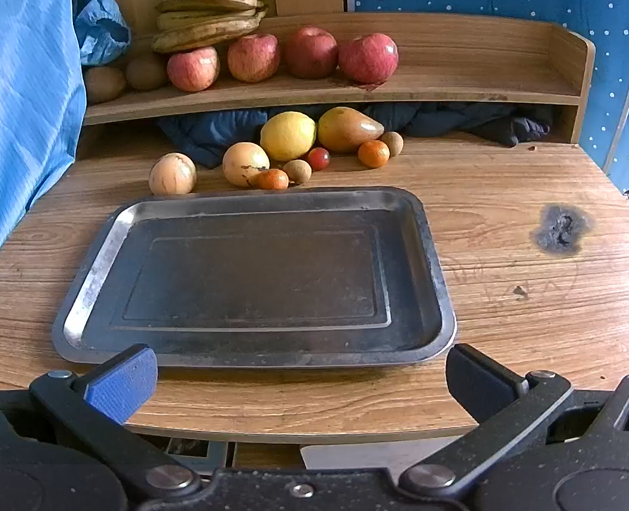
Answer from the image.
- How far is the brown wood-grain bench @ x=565, y=307 located from the surface at x=602, y=348 (meters)? Number only.
= 0.046
- Could you work out the distance between the surface at x=211, y=376 and the surface at x=12, y=197 (meters)? Number only.
= 0.325
- distance from camera to the brown wood-grain bench @ x=565, y=307 (meters)? Number only.
= 0.309
- Identify whichever of the surface at x=172, y=164 and the surface at x=211, y=376 lies farther from the camera.
= surface at x=172, y=164
- distance from camera to the surface at x=78, y=23 (meters)? Number only.
= 0.456
- Can you see whether the surface at x=602, y=348 or the surface at x=12, y=197 is farther from the camera?
= surface at x=12, y=197
